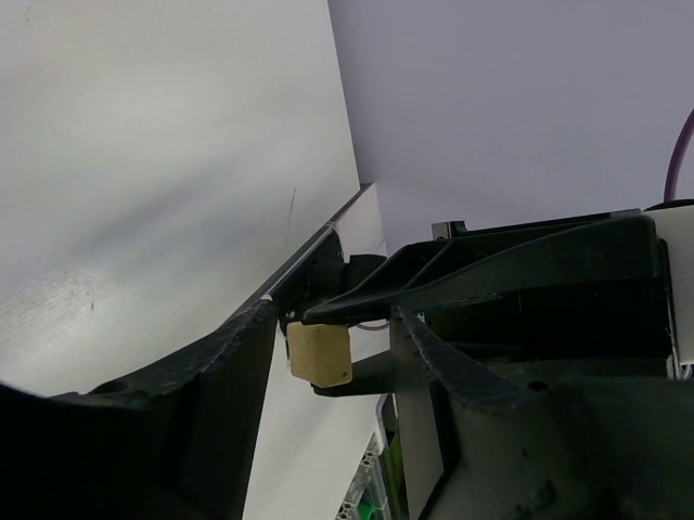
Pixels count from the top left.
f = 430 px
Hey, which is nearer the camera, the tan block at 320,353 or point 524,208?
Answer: The tan block at 320,353, by the look of it.
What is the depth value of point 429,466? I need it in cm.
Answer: Estimated at 7.3 centimeters.
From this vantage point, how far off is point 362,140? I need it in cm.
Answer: Estimated at 82.2 centimeters.
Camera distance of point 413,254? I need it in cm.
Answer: I'd say 20.3 centimeters.
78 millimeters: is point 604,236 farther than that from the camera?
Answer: Yes.
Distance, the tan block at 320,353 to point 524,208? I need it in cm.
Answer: approx 71.4 centimeters
